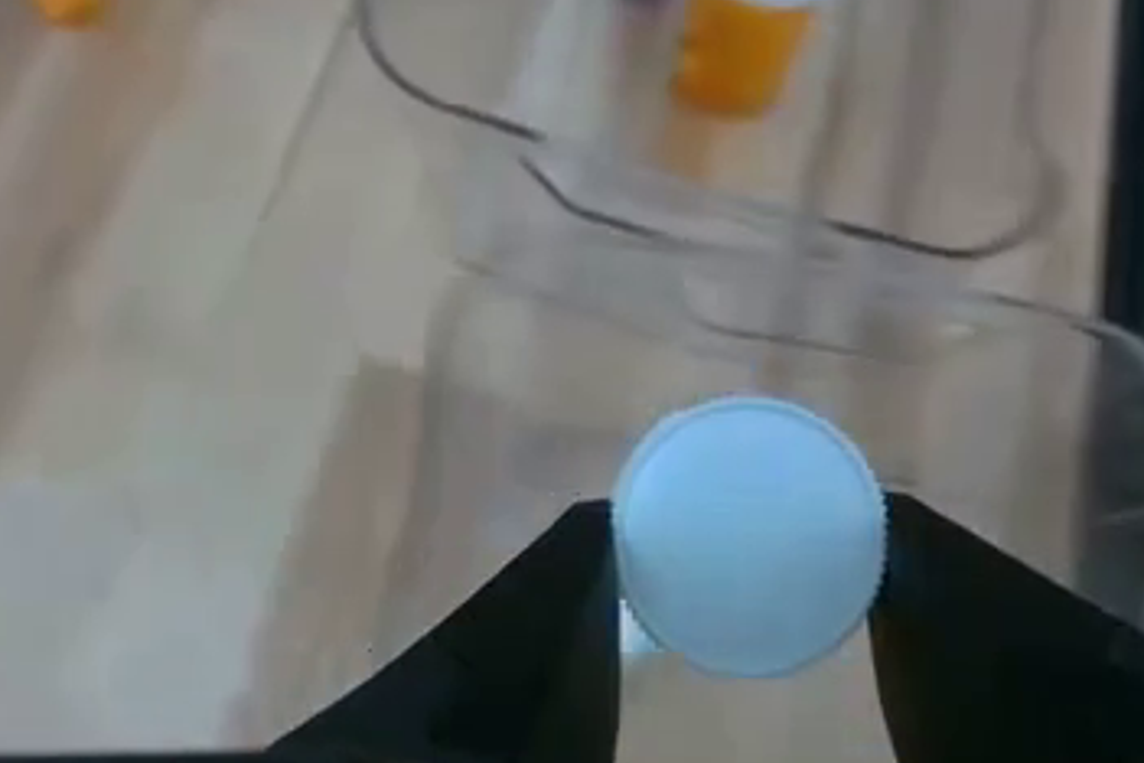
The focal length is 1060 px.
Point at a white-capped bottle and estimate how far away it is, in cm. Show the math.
Position in the image: (748, 533)
Edges: (748, 399), (748, 676)
Apparent size = 676 − 399 = 277 px
Physical size ≈ 2.6 cm
Distance from the camera = focal length × physical size ÷ apparent size = 1060 × 2.6 ÷ 277 = 9.9 cm
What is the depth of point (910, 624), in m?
0.09
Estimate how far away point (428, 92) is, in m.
0.36
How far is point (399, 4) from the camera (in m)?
0.37
